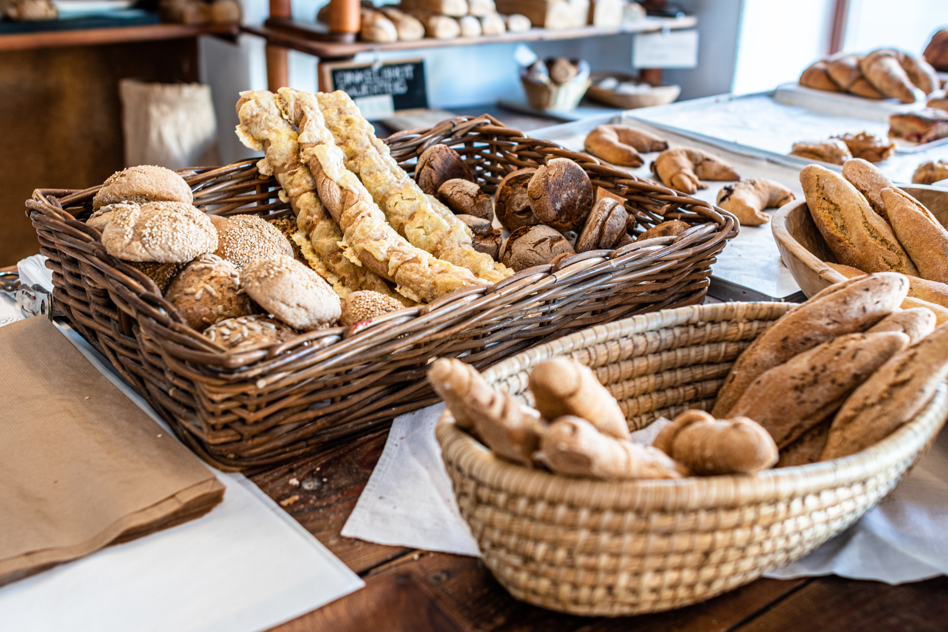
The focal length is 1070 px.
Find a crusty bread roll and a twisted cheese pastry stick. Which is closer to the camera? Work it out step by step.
Crusty bread roll: pixel (813, 329), depth ~ 69.1 cm
Twisted cheese pastry stick: pixel (365, 211), depth ~ 90.4 cm
Depths: 69.1 < 90.4
Closer: crusty bread roll
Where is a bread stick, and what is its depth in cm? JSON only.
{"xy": [402, 192], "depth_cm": 96.2}
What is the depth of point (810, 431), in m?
0.67
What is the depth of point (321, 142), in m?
0.96
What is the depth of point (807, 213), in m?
0.94
